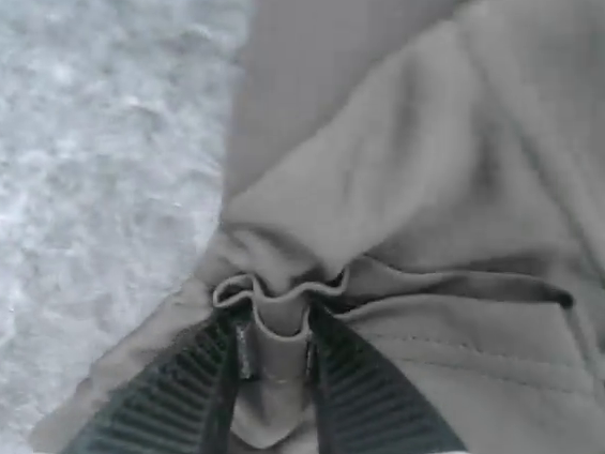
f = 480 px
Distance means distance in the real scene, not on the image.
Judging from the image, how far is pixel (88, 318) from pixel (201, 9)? 3.3 inches.
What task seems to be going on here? Gripping and handling a garment
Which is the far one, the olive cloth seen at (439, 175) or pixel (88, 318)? Pixel (88, 318).
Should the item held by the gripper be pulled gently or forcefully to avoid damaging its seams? Gently
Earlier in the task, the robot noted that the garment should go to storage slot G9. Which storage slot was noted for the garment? Slot G9
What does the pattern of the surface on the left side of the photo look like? It has a mottled, speckled pattern of light and darker gray.
